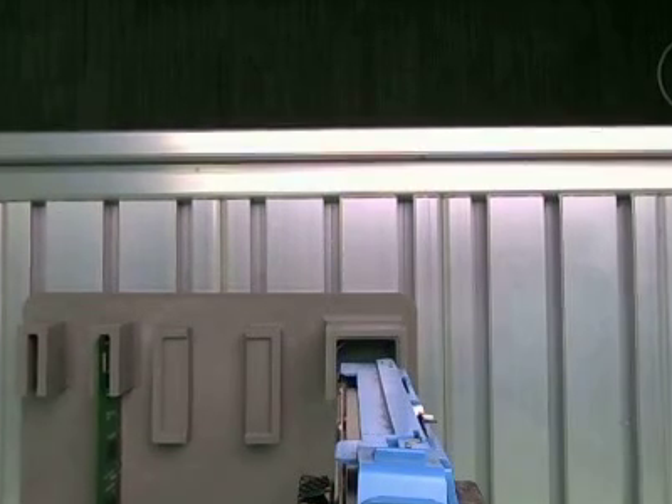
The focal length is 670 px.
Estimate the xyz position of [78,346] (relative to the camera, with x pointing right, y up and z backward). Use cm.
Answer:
(-13.3, -4.9, -34.8)

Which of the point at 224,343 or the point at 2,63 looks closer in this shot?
the point at 224,343

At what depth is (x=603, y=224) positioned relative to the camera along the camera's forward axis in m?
0.358

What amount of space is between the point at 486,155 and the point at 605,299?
0.102 m

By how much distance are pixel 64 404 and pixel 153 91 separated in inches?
36.82

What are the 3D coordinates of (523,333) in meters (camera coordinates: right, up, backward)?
(0.101, -0.044, -0.359)

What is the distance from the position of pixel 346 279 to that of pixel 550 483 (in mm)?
155

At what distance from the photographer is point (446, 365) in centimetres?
35.9

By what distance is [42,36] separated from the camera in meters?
1.189

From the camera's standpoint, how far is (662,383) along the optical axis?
35.9cm

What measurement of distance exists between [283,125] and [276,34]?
0.165 metres

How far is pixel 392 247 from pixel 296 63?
89.9 cm

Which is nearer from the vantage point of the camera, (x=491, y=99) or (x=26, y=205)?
(x=26, y=205)

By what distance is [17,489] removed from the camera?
1.179 ft

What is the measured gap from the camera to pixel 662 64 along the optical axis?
1181 mm

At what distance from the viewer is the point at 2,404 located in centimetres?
36.0

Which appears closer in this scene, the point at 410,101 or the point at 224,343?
the point at 224,343

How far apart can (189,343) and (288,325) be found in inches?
2.01

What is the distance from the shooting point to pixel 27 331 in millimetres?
330

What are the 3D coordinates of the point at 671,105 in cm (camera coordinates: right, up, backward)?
(61.2, 26.8, -118.4)

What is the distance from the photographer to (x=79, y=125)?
3.911 feet
